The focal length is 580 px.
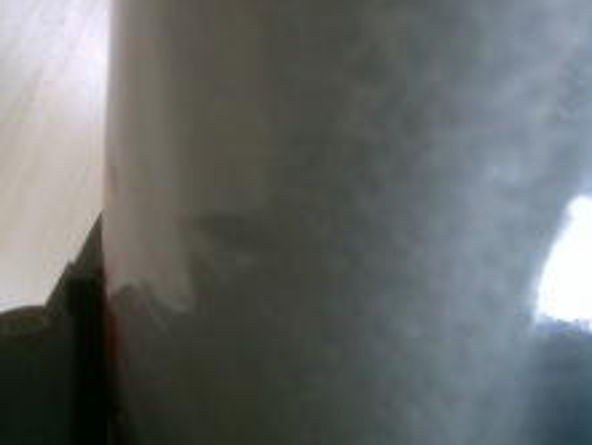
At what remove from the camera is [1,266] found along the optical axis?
12.65 inches

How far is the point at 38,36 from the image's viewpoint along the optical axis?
259 mm

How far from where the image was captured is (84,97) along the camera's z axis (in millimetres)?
326

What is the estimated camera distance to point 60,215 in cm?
36.4

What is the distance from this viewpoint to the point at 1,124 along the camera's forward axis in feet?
0.856

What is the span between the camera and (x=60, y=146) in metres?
0.323

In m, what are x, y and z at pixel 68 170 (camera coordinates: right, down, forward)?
(-0.142, -0.032, 0.346)

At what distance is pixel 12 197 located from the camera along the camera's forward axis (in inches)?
11.73

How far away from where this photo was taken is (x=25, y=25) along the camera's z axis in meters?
0.245

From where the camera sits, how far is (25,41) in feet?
0.822
